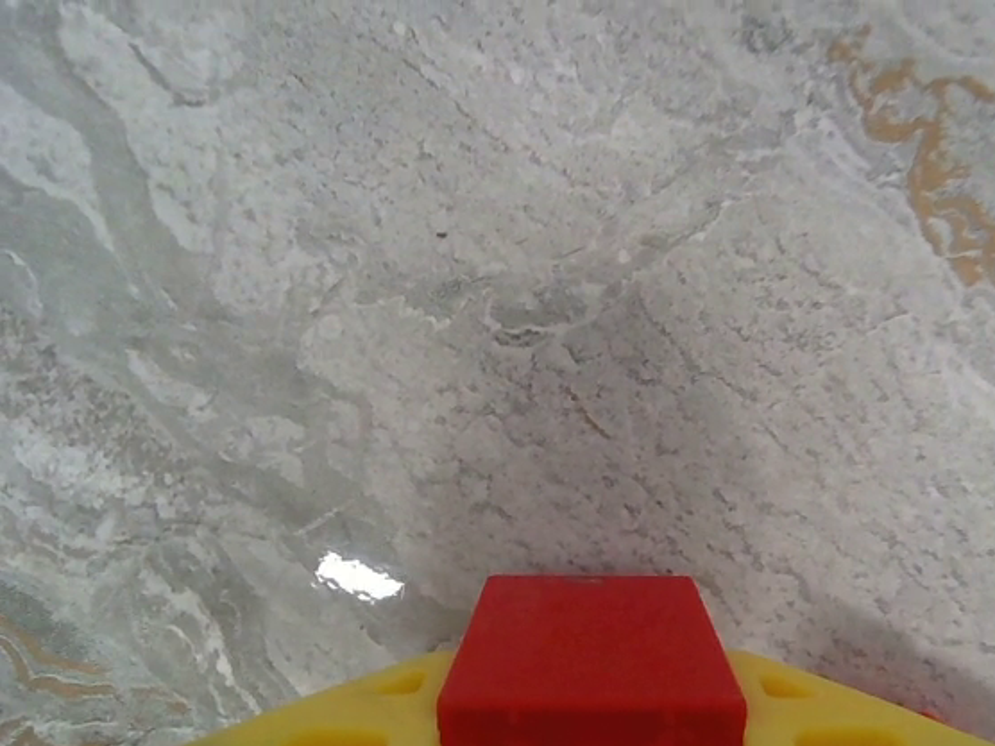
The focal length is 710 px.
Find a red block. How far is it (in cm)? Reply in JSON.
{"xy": [593, 705], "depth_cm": 6.9}
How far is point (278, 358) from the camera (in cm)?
11.2
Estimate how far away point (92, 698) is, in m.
0.118
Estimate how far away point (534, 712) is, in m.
0.069
